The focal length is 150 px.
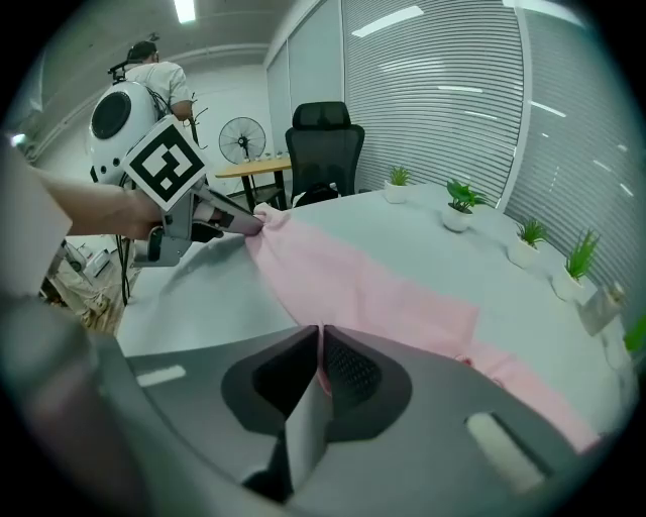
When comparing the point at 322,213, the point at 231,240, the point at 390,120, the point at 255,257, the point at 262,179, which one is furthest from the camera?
the point at 262,179

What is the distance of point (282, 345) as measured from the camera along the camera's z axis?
0.242 ft

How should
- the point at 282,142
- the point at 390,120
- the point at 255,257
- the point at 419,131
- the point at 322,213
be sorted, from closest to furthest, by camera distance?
1. the point at 255,257
2. the point at 322,213
3. the point at 419,131
4. the point at 390,120
5. the point at 282,142

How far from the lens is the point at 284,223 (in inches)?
10.19

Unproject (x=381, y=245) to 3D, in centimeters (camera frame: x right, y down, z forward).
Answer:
(8.6, -0.9, 21.9)

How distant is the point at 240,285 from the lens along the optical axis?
0.17 meters

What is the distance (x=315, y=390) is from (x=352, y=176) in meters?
1.07

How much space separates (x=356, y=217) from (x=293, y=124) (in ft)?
3.01

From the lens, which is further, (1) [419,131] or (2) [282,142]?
(2) [282,142]

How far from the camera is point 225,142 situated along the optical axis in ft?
6.26

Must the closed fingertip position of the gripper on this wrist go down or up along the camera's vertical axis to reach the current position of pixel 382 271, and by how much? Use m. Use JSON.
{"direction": "up", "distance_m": 0.031}

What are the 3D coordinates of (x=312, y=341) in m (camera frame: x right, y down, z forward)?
(-0.007, 0.062, 0.096)

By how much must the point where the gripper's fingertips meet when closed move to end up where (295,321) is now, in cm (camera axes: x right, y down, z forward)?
(-1.9, 1.2, 2.8)

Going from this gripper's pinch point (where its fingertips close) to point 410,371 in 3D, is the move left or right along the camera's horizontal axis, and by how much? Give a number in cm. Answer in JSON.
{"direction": "right", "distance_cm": 4.4}

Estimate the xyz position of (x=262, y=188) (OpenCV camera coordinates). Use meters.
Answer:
(-1.223, -1.301, 2.856)

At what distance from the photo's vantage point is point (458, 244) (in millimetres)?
214

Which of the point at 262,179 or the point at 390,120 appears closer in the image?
the point at 390,120

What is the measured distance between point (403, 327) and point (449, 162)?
0.79m

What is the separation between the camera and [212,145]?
6.589 ft

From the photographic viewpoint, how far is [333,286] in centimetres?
15.8

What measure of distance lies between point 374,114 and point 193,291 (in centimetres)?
116.5

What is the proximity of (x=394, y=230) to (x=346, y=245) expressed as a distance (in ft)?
0.35

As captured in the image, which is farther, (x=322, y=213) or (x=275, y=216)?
(x=322, y=213)

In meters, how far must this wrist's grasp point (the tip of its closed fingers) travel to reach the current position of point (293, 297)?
0.05

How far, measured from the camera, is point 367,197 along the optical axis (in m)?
0.38

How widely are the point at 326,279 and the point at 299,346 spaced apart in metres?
0.09

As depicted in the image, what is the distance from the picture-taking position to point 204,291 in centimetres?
15.8
